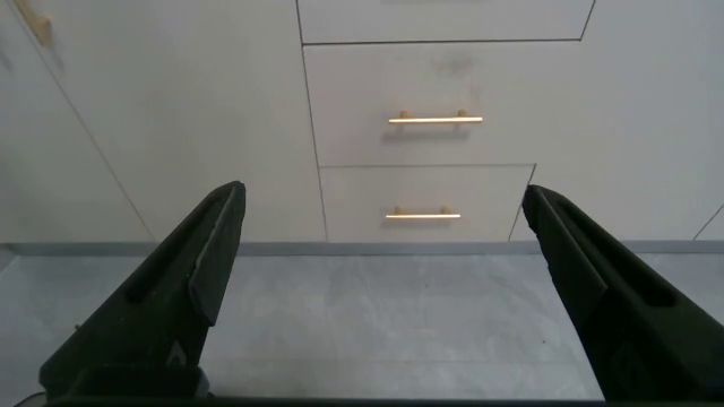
In this image, the depth of the spot at [670, 267] is roughly 786mm.
The camera is separated from the spot at [336, 154] by 674mm.
Measured in 3D, the distance from the spot at [260, 243] to the spot at [336, 154] is 345mm.
The 3D distance between the spot at [258, 315] and the spot at [654, 139] comes to 816mm.
The spot at [480, 346] and the spot at [422, 139] are 405mm apart.
The spot at [258, 315] appears at a camera distance of 772mm.
Looking through the camera, the spot at [422, 139] is about 648mm away.
The camera sees the spot at [260, 243] at a depth of 889mm.
